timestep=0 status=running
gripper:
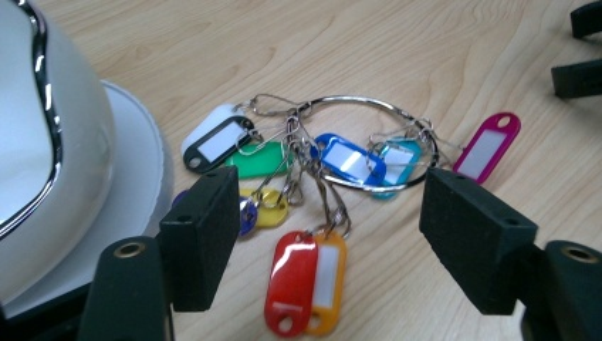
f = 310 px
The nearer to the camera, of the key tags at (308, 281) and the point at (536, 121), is the key tags at (308, 281).
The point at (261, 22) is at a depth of 25.0 cm.
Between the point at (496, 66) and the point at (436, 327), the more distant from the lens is the point at (496, 66).
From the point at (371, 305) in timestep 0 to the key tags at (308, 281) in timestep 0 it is 3.2 cm.
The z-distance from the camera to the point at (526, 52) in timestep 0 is 24.2 cm.
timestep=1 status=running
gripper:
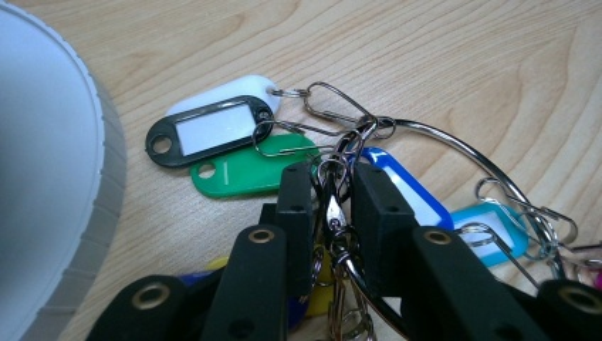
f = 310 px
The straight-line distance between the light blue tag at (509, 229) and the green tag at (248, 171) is 10.0 cm.
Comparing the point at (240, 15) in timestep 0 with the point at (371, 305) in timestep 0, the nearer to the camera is the point at (371, 305) in timestep 0.
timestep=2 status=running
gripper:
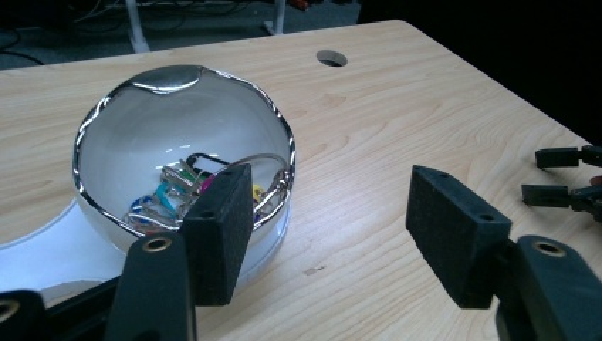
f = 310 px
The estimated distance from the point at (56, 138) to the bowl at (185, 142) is 13.8 cm.
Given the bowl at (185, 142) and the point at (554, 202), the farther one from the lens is the point at (554, 202).
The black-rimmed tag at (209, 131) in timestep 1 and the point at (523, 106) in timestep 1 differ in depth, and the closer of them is the black-rimmed tag at (209, 131) in timestep 1.
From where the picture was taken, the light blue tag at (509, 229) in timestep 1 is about 11.5 cm away.
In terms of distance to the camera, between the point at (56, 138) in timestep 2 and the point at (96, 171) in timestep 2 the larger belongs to the point at (56, 138) in timestep 2.
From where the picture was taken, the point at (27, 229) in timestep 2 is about 22.8 cm away.
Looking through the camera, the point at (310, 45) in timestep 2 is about 48.2 cm away.
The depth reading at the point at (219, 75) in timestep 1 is 13.2 cm.
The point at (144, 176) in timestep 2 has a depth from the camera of 22.8 cm.
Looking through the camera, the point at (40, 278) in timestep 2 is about 19.5 cm away.
